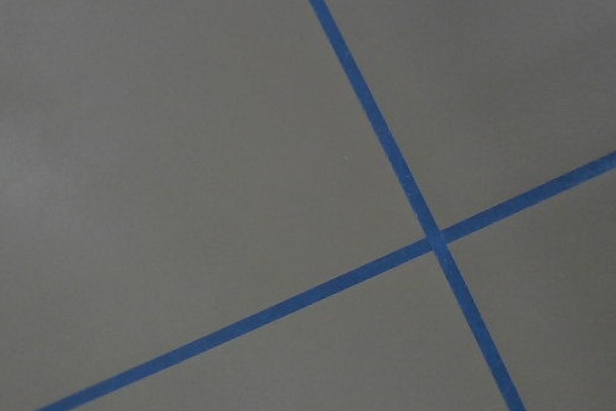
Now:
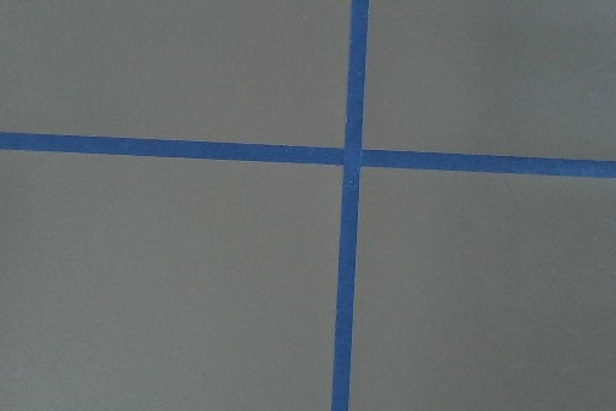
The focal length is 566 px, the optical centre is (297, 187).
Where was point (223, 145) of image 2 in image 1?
[332, 277]
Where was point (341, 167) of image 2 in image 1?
[432, 252]
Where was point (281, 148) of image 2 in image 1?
[377, 259]
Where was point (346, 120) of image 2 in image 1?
[417, 214]
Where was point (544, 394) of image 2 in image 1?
out of view
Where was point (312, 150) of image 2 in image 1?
[402, 249]
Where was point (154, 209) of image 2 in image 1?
[301, 352]
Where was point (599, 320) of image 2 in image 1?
out of view
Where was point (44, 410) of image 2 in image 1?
out of view
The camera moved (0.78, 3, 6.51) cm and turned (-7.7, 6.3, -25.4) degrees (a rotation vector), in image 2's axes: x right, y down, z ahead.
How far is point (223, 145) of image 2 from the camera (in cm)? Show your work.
Match in image 1: (332, 277)
Lens distortion: small
Without the rotation = (332, 277) rotated by (7.7, -6.3, 25.4) degrees = (247, 195)
Shift in y = 195 - 145 = 50 px
Pixels from centre = 195 - 187 = 8 px
Depth = (focal length * move down - pixels from centre * move ahead) / shift = (566 * 3 - 8 * 6.51) / 50 = (1698 - 52.08) / 50 = 1645.92 / 50 = 32.9 cm
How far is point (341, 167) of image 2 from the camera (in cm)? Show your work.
Match in image 1: (432, 252)
Lens distortion: small
Without the rotation = (432, 252) rotated by (7.7, -6.3, 25.4) degrees = (345, 214)
Shift in y = 214 - 167 = 47 px
Pixels from centre = 214 - 187 = 27 px
Depth = (focal length * move down - pixels from centre * move ahead) / shift = (566 * 3 - 27 * 6.51) / 47 = (1698 - 175.77) / 47 = 1522.23 / 47 = 32.4 cm
